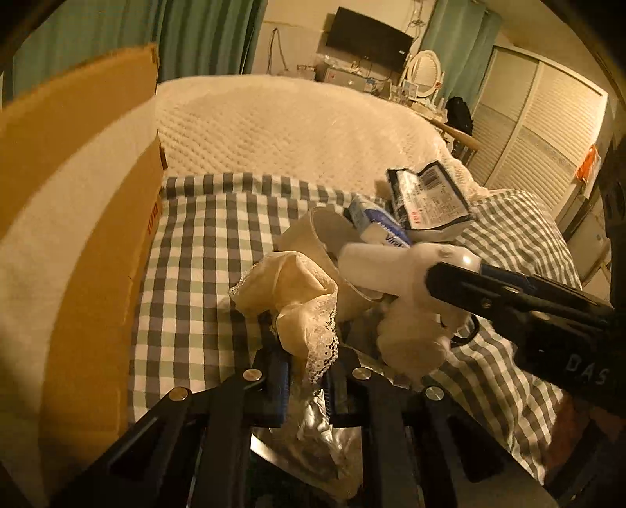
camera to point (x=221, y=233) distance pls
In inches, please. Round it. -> Approximately 7 in.
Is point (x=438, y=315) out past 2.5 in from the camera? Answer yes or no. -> Yes.
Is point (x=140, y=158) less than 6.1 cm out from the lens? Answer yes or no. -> No.
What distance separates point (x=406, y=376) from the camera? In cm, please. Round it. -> Approximately 14 cm.
